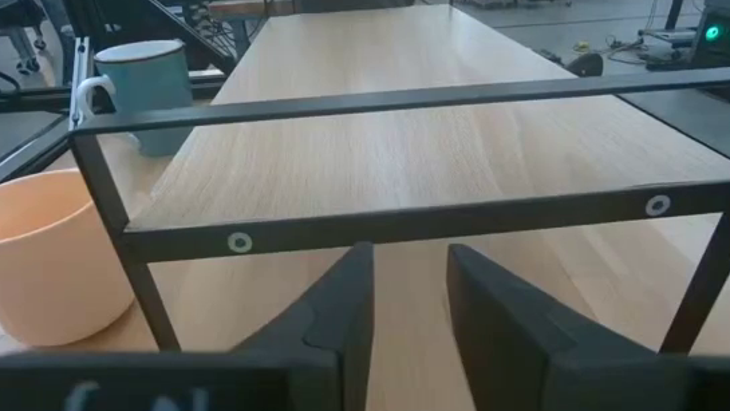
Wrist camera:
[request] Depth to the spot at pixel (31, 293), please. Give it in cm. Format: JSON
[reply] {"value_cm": 24.7}
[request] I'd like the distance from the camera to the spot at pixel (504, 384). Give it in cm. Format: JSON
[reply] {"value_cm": 7.4}
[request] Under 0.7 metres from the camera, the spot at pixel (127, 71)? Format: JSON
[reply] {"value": true}
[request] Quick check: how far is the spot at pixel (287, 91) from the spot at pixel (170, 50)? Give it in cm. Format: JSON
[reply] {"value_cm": 32.6}
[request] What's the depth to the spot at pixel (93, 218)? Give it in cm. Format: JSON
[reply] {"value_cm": 25.6}
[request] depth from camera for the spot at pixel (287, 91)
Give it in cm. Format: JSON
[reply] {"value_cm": 22.7}
